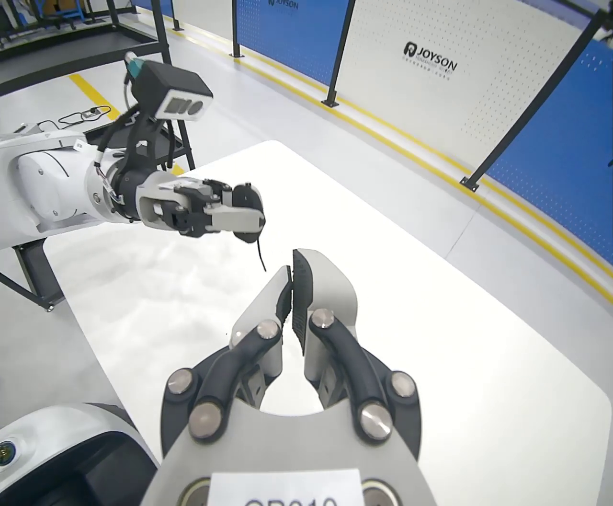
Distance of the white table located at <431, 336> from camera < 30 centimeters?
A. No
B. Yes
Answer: A
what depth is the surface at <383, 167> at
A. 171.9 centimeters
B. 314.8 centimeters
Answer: A
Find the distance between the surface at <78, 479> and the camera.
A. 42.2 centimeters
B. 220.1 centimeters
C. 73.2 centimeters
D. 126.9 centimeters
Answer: A
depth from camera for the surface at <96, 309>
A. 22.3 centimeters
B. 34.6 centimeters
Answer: B
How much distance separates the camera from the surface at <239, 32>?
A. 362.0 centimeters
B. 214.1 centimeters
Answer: B
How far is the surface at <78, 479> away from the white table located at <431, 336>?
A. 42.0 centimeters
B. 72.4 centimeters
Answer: B
